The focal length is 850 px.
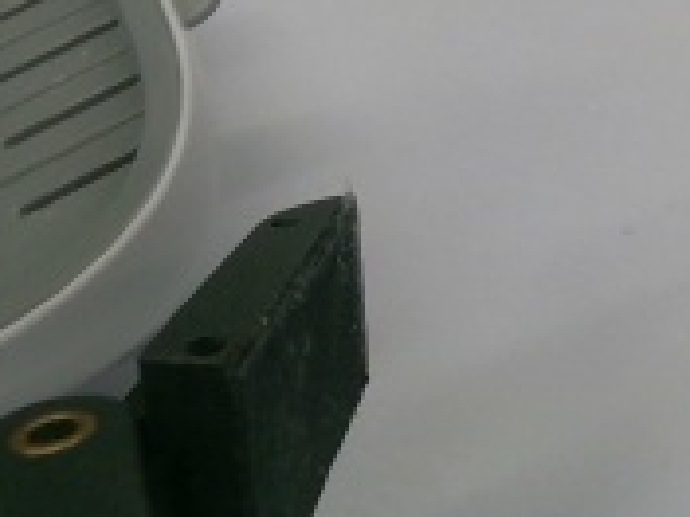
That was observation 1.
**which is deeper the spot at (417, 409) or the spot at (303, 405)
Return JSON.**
{"value": "spot at (417, 409)"}

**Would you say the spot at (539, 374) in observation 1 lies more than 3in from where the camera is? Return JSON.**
{"value": true}

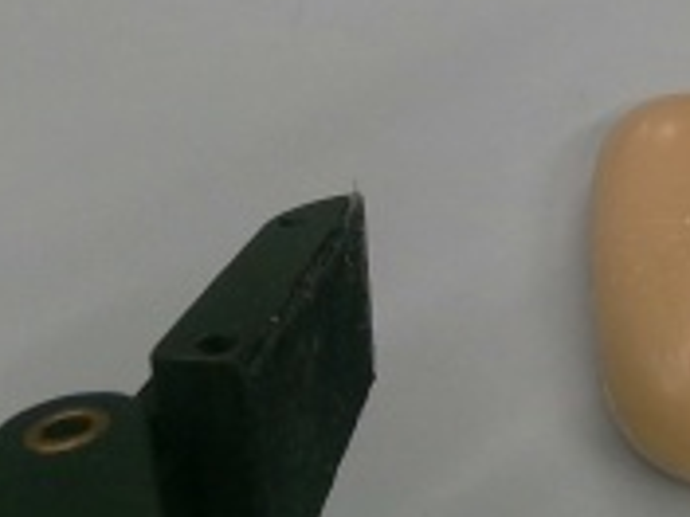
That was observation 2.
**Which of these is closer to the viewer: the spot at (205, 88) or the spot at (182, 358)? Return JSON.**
{"value": "spot at (182, 358)"}

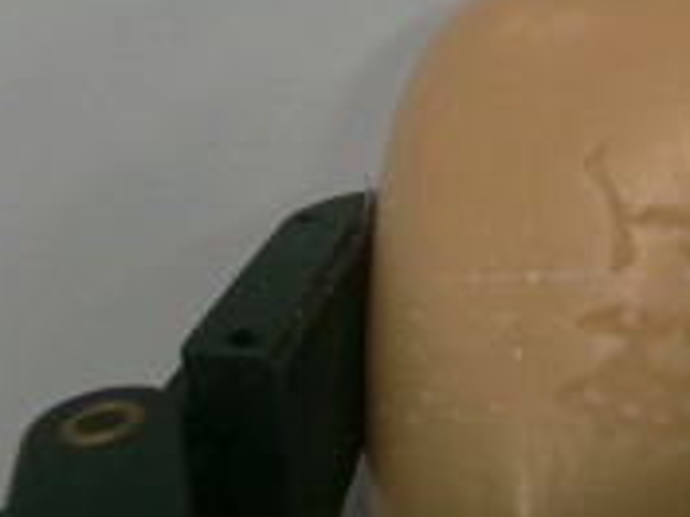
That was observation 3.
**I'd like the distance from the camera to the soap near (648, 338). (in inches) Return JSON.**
{"value_in": 2.7}

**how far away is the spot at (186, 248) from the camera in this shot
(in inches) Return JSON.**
{"value_in": 4.7}

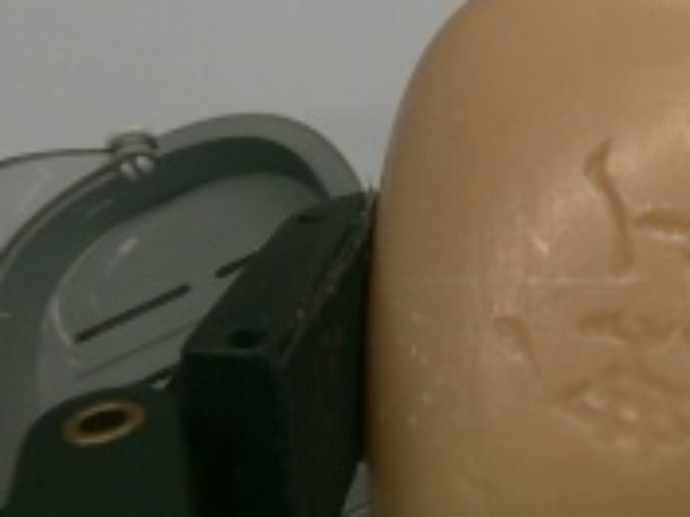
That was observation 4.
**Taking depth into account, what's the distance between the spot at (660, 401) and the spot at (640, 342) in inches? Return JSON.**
{"value_in": 0.2}

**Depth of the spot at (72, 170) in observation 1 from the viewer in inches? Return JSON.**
{"value_in": 6.1}

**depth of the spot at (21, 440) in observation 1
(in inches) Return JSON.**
{"value_in": 2.9}

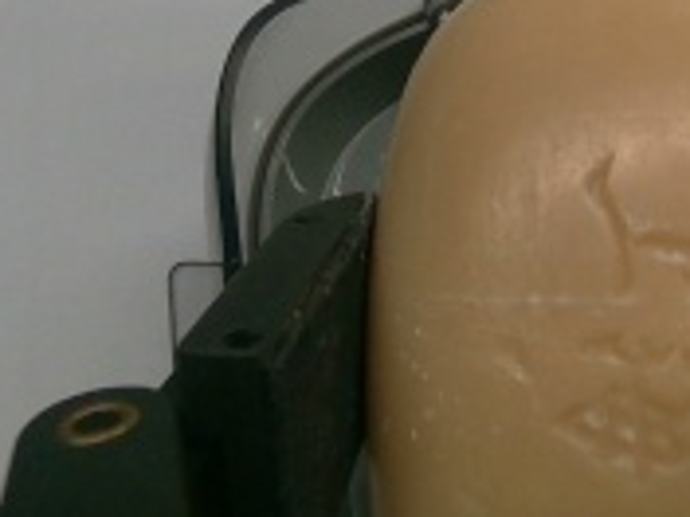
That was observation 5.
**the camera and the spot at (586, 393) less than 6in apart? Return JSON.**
{"value": true}

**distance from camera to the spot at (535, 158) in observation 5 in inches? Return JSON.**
{"value_in": 3.1}

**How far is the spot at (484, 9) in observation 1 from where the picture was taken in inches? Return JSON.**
{"value_in": 9.0}

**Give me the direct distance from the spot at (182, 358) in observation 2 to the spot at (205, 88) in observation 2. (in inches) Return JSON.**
{"value_in": 6.5}

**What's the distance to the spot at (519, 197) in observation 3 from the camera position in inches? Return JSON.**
{"value_in": 3.0}

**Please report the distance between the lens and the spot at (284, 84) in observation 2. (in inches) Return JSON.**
{"value_in": 8.9}

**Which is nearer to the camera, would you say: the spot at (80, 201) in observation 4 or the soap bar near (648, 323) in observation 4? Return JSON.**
{"value": "soap bar near (648, 323) in observation 4"}

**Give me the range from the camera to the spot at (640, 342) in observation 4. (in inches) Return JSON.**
{"value_in": 2.8}

